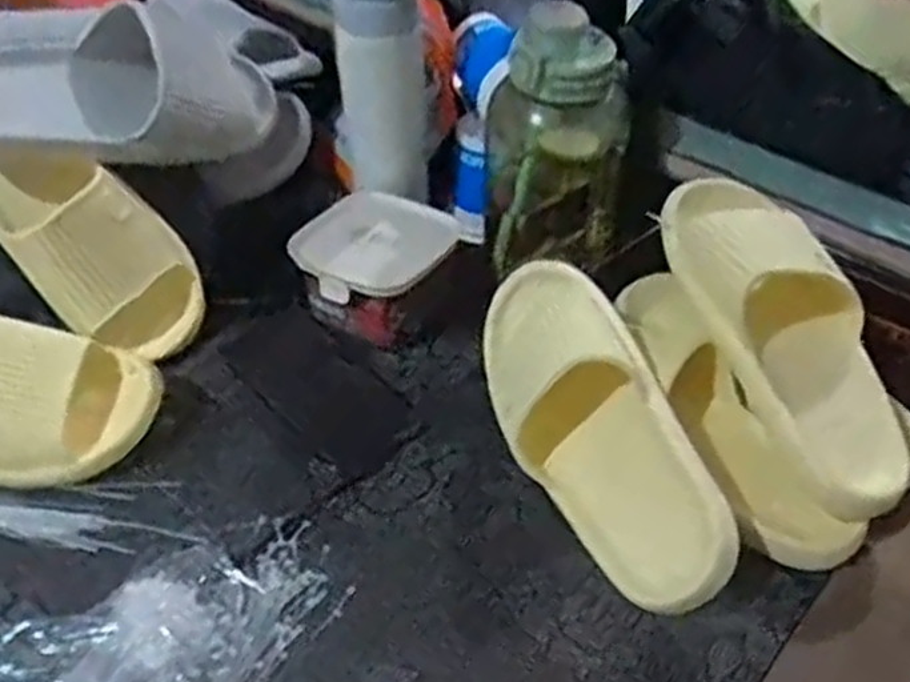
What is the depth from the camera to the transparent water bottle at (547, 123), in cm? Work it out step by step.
Opposite edges: (554, 0), (568, 263)
True span across the view ≈ 20.1 cm
Span in the image = sqrt((568 - 554)^2 + (263 - 0)^2) = 263 px
Focal length ≈ 930 px
Depth = focal length * true span / span in the image = 930 * 20.1 / 263 = 71.1 cm
